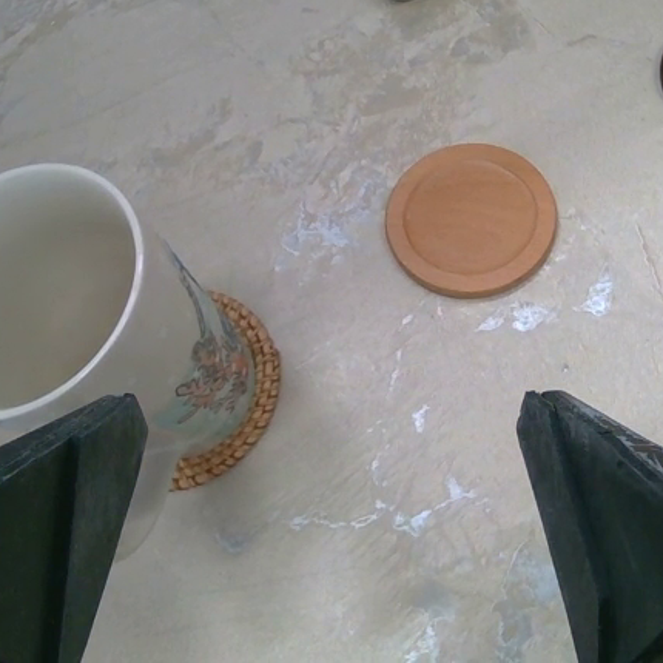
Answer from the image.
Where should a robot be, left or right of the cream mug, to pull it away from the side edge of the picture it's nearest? right
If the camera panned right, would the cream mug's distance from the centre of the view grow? yes
